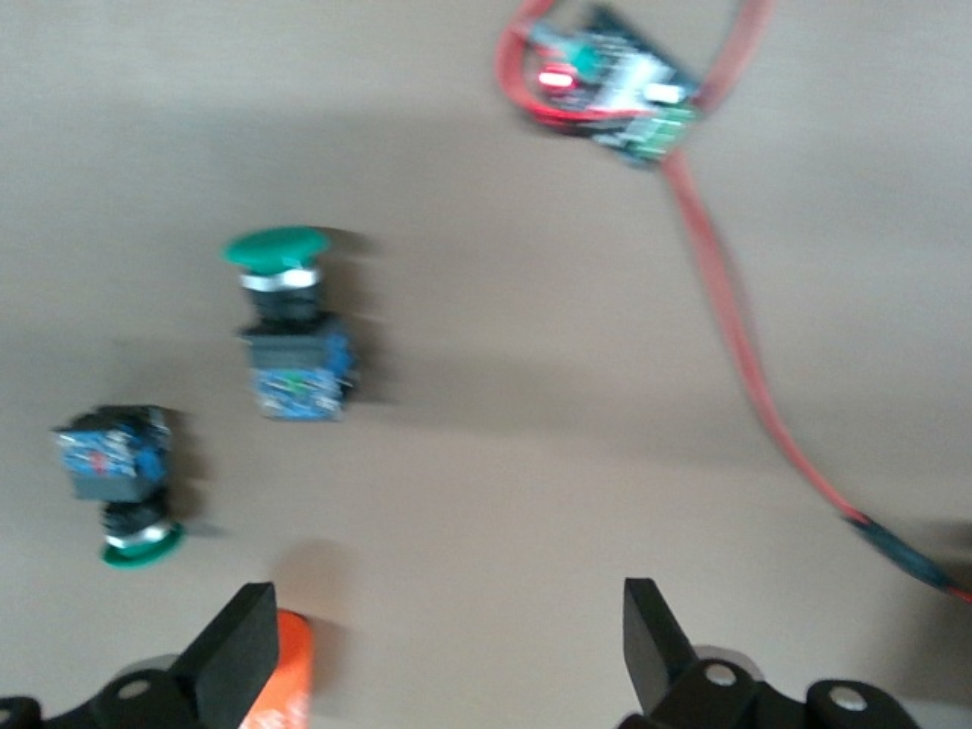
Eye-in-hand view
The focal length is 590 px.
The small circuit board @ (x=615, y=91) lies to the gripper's right.
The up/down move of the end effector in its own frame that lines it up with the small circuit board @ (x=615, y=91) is 0.155 m up.
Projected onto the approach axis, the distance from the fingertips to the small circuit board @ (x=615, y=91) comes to 0.053 m.
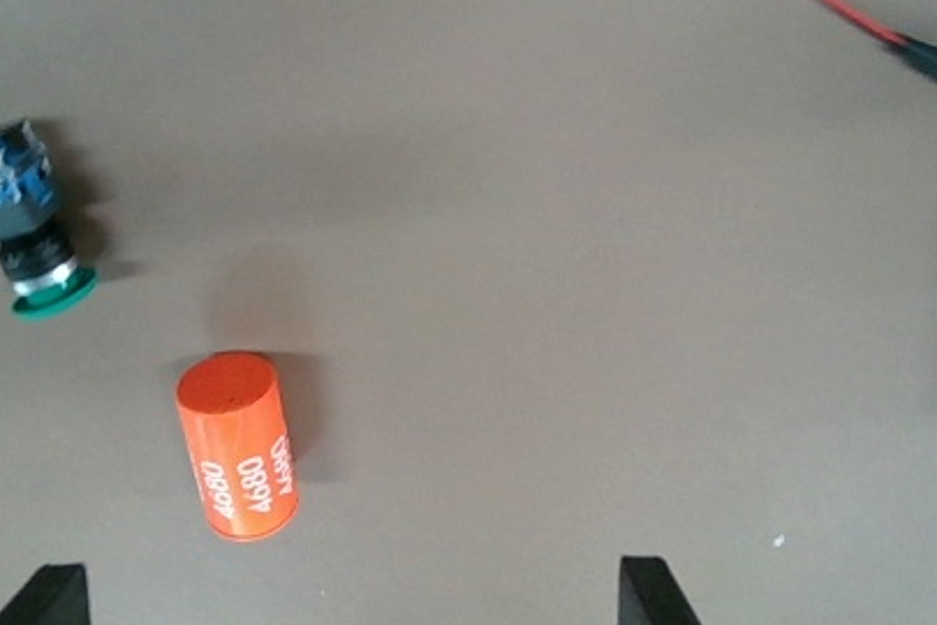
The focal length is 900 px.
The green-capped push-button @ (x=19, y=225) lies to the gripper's left.
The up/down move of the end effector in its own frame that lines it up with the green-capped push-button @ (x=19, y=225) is 0.051 m up.
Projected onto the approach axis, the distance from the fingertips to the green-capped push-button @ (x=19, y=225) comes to 0.204 m.
